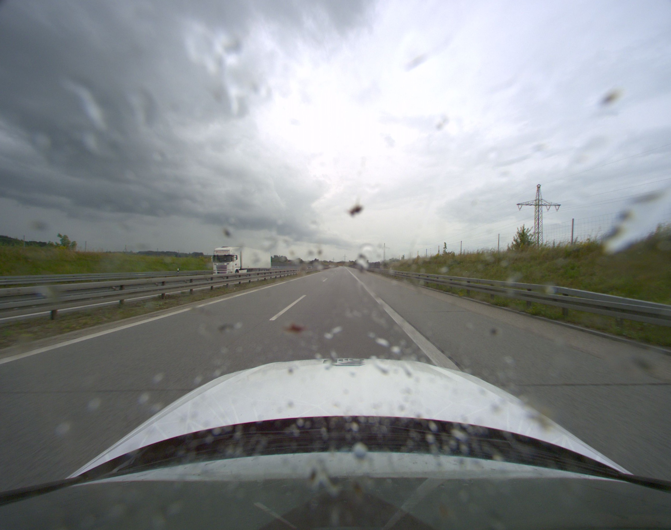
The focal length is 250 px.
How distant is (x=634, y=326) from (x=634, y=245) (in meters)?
4.74

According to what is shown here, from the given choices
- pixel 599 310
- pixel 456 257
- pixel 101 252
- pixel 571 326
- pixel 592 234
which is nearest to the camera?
pixel 599 310

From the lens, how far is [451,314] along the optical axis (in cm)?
759

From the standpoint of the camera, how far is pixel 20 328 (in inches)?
226

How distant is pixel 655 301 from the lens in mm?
5685

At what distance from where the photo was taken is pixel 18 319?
21.7 ft

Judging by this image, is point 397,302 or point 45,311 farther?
point 397,302

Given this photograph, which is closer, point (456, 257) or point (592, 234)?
point (592, 234)

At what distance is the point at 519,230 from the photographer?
23.0 m

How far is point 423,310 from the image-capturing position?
8.25 meters

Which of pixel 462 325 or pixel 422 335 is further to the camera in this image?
pixel 462 325

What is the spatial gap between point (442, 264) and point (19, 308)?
24.2 m

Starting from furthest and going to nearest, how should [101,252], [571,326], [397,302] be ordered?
1. [101,252]
2. [397,302]
3. [571,326]

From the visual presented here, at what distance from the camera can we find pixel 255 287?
18.3m

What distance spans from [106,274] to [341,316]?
27.1 meters

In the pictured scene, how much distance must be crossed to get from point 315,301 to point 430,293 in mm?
6383

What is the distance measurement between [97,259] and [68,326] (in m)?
27.5

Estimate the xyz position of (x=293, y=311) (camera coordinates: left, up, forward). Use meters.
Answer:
(1.58, -1.59, 8.44)

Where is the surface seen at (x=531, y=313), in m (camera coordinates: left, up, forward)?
(-5.75, -1.48, 7.55)

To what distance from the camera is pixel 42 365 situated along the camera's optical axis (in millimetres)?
3991

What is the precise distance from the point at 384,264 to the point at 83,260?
46.9m

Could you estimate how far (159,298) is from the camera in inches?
424

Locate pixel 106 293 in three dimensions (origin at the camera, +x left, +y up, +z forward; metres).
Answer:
(7.29, -0.93, 7.82)
